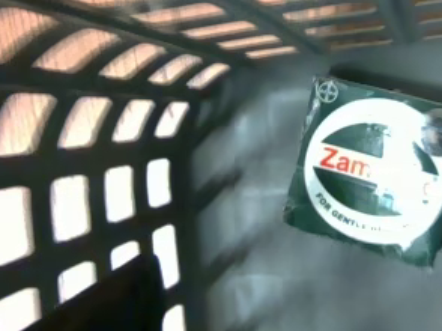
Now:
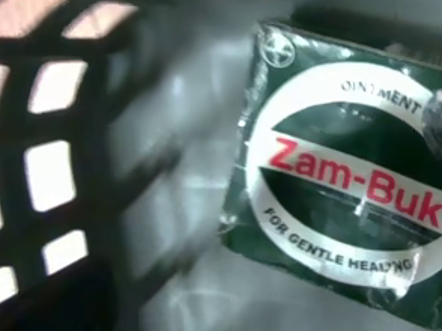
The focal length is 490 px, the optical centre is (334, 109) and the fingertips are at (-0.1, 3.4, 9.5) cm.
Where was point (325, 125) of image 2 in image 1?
[356, 138]
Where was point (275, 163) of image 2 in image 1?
[323, 163]
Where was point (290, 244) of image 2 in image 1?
[333, 217]
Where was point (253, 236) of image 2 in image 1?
[307, 214]
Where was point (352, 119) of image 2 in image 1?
[373, 133]
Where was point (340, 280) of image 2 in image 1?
[364, 240]
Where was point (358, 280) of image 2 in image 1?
[376, 239]
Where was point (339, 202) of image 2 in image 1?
[364, 187]
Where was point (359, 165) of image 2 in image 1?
[377, 162]
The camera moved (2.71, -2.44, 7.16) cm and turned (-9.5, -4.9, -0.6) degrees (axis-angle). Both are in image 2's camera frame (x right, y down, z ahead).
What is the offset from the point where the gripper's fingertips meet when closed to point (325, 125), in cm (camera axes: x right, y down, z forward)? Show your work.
Same point in image 1: (356, 138)
Lens distortion: small
Corrected for the turn = (356, 138) rotated by (9.5, 4.9, 0.6) degrees = (399, 57)
Shift in x = 399 - 325 = 74 px
Pixels from centre = 399 - 334 = 65 px
Depth = (focal length * move right - pixels from centre * move ahead) / shift = (490 * 2.71 - 65 * 7.16) / 74 = (1327.9 - 465.4) / 74 = 862.5 / 74 = 11.7 cm
Right of the camera = (x - centre x) * depth / focal length = (325 - 334) * 11.7 / 490 = -0.2 cm
Down from the camera = (y - centre y) * depth / focal length = (125 - 109) * 11.7 / 490 = 0.4 cm
Offset = (right, down, depth) - fingertips = (-0.2, 0.4, 11.7) - (-0.1, 3.4, 9.5) = (-0.1, -3.0, 2.2) cm
Is that point where the fingertips would close? no
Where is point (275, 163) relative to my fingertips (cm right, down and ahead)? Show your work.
Same point in image 1: (323, 163)
Lens distortion: small
Corrected for the turn = (323, 163) rotated by (9.5, 4.9, 0.6) degrees = (365, 82)
Shift in x = 365 - 275 = 90 px
Pixels from centre = 365 - 334 = 31 px
Depth = (focal length * move right - pixels from centre * move ahead) / shift = (490 * 2.71 - 31 * 7.16) / 90 = (1327.9 - 221.96) / 90 = 1105.94 / 90 = 12.3 cm
Right of the camera = (x - centre x) * depth / focal length = (275 - 334) * 12.3 / 490 = -1.5 cm
Down from the camera = (y - centre y) * depth / focal length = (163 - 109) * 12.3 / 490 = 1.4 cm
Offset = (right, down, depth) - fingertips = (-1.5, 1.4, 12.3) - (-0.1, 3.4, 9.5) = (-1.4, -2.0, 2.8) cm
Is that point where the fingertips would close? no
